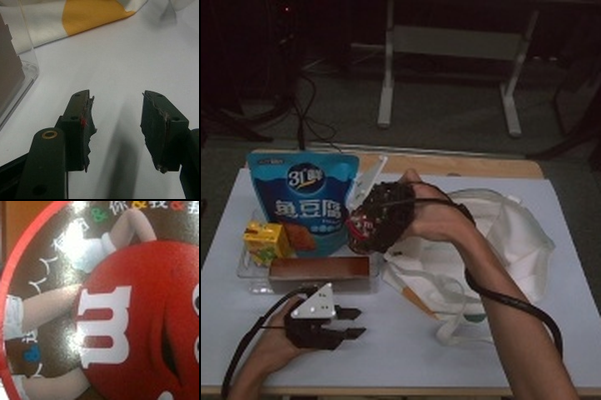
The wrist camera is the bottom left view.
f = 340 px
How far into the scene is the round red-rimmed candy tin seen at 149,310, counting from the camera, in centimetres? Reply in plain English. The z-distance from the camera to the round red-rimmed candy tin seen at 149,310 is 7.5 cm.
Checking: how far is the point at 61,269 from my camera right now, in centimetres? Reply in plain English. The point at 61,269 is at a depth of 7.3 cm.
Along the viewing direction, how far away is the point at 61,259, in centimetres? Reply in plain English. In camera coordinates, the point at 61,259 has a depth of 7.3 cm.
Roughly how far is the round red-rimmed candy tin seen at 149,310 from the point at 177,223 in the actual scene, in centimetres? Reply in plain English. The distance separating the round red-rimmed candy tin seen at 149,310 and the point at 177,223 is roughly 2.0 cm.
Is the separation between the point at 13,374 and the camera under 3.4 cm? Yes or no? no
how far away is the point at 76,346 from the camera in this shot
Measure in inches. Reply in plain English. The camera sees the point at 76,346 at a depth of 3.0 in.
